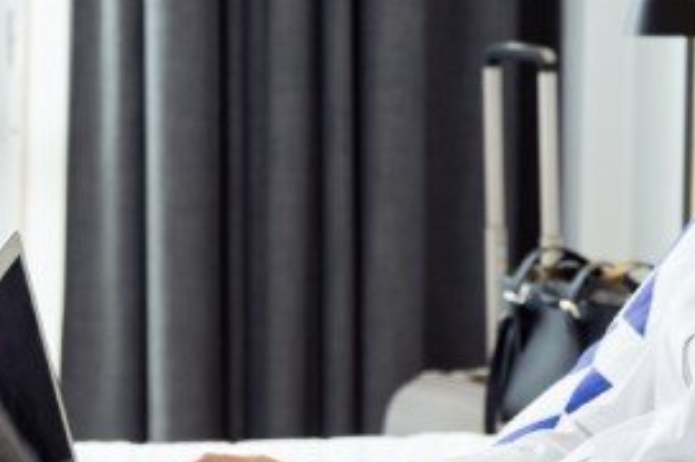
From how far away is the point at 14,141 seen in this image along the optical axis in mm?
3369

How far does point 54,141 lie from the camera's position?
333cm

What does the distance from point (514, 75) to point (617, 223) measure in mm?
341

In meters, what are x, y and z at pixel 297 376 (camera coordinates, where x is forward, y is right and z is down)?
(3.33, -0.09, 0.26)

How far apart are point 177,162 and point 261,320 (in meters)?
0.33

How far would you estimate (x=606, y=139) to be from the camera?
11.0ft

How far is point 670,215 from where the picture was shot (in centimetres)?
312

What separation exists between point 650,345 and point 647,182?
64.4 inches

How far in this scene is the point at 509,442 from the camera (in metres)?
1.79

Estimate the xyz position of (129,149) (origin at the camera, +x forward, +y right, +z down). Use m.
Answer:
(3.27, -0.38, -0.14)

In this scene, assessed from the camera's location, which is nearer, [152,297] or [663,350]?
[663,350]

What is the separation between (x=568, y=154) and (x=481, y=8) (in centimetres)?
31

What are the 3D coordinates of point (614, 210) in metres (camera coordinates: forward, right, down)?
(3.36, 0.48, -0.04)

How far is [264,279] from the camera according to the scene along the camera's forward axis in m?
3.31

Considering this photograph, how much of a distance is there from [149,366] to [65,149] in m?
0.41

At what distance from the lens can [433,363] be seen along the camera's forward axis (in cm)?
349

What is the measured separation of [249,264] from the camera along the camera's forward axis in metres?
3.36

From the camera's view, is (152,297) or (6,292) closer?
(6,292)

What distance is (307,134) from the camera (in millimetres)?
3291

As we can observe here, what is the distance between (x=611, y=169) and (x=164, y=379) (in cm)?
88

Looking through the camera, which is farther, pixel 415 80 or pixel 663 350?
pixel 415 80
